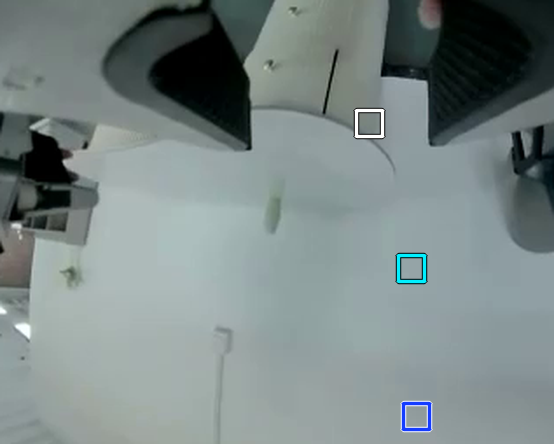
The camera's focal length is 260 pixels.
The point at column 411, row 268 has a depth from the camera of 33.5 inches.
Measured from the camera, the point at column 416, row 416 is 27.2 inches away.
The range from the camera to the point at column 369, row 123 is 25.0 inches.
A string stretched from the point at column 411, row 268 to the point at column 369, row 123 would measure 21.0 inches.
